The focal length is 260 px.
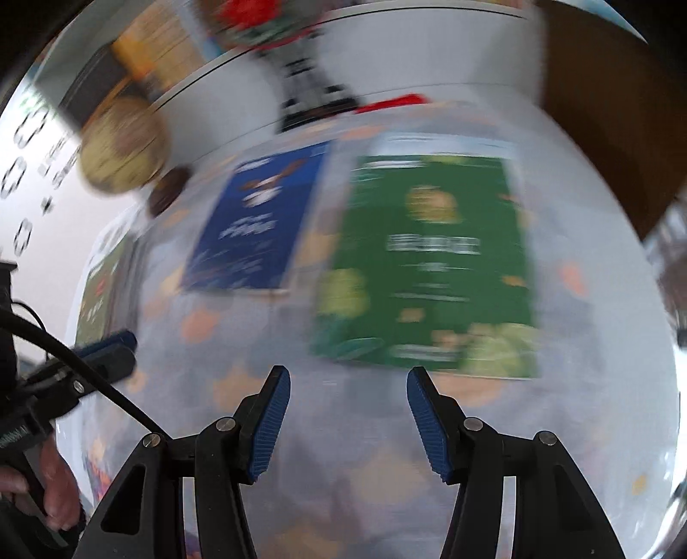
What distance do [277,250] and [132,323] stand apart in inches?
10.29

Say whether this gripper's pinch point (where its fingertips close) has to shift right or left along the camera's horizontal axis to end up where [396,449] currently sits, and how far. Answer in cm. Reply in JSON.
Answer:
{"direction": "right", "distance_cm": 3.3}

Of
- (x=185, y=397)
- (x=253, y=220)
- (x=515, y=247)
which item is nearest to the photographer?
(x=515, y=247)

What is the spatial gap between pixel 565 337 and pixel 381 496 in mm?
183

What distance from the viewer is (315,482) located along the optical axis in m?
0.168

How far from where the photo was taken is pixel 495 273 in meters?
0.182

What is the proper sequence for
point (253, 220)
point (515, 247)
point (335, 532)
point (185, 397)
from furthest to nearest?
point (253, 220)
point (185, 397)
point (515, 247)
point (335, 532)

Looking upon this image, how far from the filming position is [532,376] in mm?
152

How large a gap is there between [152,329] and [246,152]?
32.6cm

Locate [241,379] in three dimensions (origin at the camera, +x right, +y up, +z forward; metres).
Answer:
(-0.094, -0.066, 0.217)

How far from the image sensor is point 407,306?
0.636 feet

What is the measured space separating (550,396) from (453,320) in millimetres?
98

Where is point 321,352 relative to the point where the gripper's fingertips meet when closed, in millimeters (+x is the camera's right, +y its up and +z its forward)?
(-21, -1, 75)

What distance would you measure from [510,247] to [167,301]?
15.06 inches

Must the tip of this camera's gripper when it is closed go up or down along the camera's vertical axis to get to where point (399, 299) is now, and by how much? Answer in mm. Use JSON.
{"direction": "up", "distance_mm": 41}

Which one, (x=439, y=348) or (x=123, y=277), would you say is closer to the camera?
(x=439, y=348)

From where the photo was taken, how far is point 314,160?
11.78 inches

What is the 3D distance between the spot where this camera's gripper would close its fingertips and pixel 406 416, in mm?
71

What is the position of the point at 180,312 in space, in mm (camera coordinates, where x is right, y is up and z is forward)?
(-197, -9, 269)

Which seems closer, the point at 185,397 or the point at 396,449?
the point at 396,449

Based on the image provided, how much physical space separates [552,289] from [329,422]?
0.208m

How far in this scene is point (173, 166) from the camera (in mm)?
461

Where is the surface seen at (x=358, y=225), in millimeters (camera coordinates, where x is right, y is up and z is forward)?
(11, 74, 237)

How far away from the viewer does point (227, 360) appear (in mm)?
228

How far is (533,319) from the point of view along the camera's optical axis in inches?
6.53

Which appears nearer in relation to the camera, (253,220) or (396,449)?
(396,449)

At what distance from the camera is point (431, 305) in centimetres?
18.9
